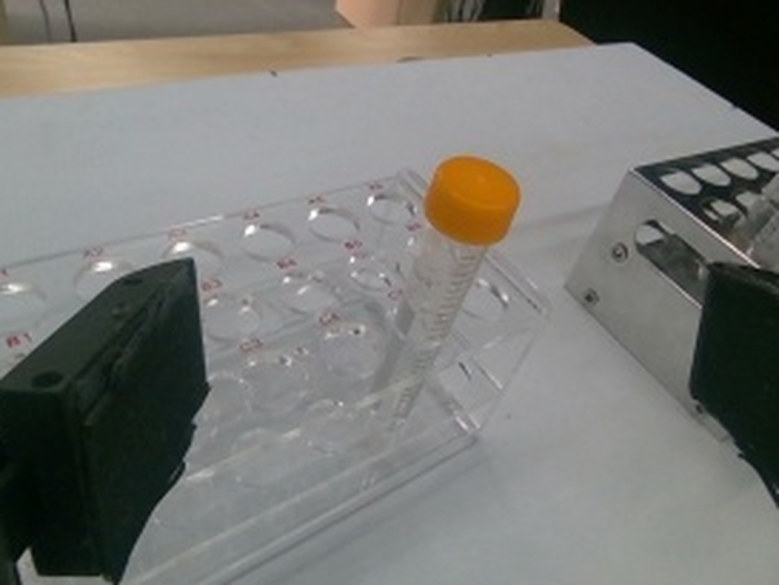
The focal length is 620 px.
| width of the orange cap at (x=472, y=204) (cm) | 2 |
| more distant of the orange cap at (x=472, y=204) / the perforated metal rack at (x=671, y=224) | perforated metal rack |
